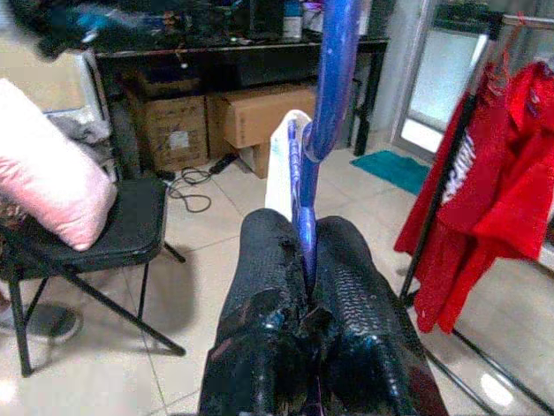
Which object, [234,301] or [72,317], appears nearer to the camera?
[234,301]

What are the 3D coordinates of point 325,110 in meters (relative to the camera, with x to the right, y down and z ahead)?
(0.008, -0.017, 0.060)

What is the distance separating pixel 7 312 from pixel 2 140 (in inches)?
23.77

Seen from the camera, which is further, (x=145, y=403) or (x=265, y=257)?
(x=145, y=403)

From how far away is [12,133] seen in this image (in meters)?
0.759

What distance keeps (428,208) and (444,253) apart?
0.162 meters

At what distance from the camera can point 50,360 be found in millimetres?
1037

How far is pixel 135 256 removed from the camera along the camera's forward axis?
0.890m

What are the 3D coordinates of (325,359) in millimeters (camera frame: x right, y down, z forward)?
(8, 26, 62)

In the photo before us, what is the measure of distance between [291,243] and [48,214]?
92.7 cm

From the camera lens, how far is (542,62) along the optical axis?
73.9 cm

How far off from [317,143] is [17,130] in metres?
0.918

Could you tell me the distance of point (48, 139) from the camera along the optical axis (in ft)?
2.707

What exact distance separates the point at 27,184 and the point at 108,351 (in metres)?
0.557

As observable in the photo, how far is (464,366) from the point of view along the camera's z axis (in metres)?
1.013

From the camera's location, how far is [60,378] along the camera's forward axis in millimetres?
994

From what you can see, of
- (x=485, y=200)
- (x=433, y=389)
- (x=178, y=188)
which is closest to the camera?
(x=433, y=389)

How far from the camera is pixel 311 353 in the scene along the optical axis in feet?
0.202

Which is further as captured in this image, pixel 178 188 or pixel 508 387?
pixel 178 188

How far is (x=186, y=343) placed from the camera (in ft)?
3.539

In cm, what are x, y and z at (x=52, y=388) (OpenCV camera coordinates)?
(-61.0, 49.0, 97.0)

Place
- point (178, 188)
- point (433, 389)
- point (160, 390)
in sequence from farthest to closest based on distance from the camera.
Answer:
point (178, 188) → point (160, 390) → point (433, 389)

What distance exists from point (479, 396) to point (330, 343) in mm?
1130
